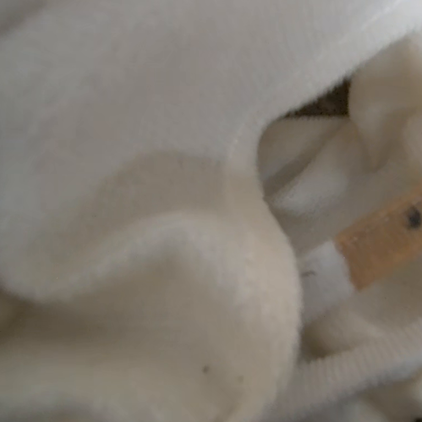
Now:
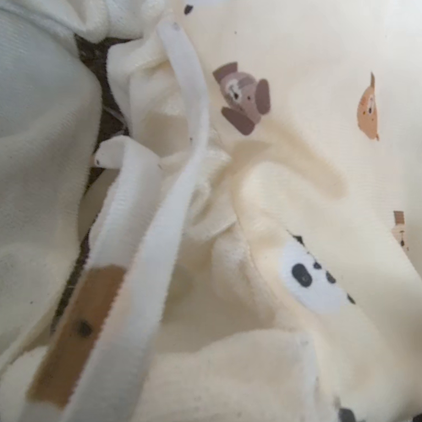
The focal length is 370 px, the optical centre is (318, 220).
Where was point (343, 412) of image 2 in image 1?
moved
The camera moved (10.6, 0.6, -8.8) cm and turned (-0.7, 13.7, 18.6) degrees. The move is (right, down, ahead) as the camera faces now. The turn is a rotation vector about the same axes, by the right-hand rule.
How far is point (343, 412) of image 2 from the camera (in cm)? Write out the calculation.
In image 1: it moved, so can't triangulate
Depth ≈ 9.1 cm
